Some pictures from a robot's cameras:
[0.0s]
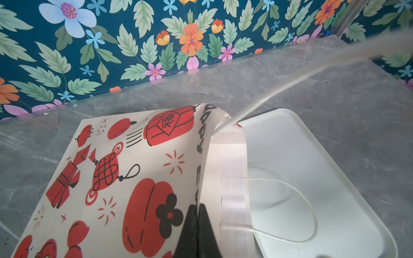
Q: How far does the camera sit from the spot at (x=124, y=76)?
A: The z-distance from the camera to the spot at (x=124, y=76) is 422mm.
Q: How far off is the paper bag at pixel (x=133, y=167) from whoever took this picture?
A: The picture puts the paper bag at pixel (x=133, y=167) at a depth of 165mm.
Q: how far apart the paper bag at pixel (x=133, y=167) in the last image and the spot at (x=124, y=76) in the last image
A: The spot at (x=124, y=76) in the last image lies at a distance from the paper bag at pixel (x=133, y=167) in the last image of about 348mm.
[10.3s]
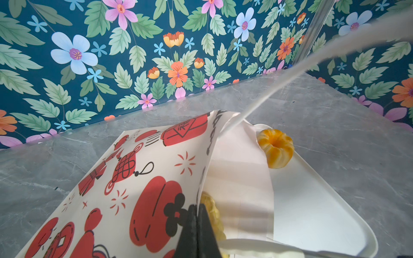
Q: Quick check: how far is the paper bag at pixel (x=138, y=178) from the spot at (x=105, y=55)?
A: The real-world distance between the paper bag at pixel (x=138, y=178) and the spot at (x=105, y=55) is approximately 371mm.
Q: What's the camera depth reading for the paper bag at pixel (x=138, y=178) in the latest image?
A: Seen from the camera, the paper bag at pixel (x=138, y=178) in the latest image lies at a depth of 145mm.
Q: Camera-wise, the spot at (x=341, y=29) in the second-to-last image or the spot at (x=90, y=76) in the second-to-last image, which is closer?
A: From the camera's viewpoint, the closer of the spot at (x=341, y=29) in the second-to-last image and the spot at (x=90, y=76) in the second-to-last image is the spot at (x=90, y=76) in the second-to-last image.
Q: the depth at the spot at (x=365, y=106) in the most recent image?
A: The camera's distance to the spot at (x=365, y=106) in the most recent image comes out to 542mm.
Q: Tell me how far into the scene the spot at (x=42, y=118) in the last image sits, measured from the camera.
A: The camera is separated from the spot at (x=42, y=118) in the last image by 400mm.
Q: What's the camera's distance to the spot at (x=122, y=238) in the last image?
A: The picture puts the spot at (x=122, y=238) in the last image at a depth of 115mm.
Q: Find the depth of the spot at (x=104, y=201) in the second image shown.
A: The estimated depth of the spot at (x=104, y=201) in the second image shown from the camera is 150mm.
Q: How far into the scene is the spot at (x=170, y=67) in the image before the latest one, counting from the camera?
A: Relative to the camera, the spot at (x=170, y=67) in the image before the latest one sits at a depth of 452mm.
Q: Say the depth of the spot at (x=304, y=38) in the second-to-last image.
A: The camera is separated from the spot at (x=304, y=38) in the second-to-last image by 555mm.
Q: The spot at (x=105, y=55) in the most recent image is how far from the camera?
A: In camera coordinates, the spot at (x=105, y=55) in the most recent image has a depth of 374mm.
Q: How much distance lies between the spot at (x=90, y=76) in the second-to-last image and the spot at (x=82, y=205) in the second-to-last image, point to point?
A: From the spot at (x=90, y=76) in the second-to-last image to the spot at (x=82, y=205) in the second-to-last image it is 341mm.
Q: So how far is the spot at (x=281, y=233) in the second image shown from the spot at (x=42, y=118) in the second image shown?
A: The distance of the spot at (x=281, y=233) in the second image shown from the spot at (x=42, y=118) in the second image shown is about 639mm.
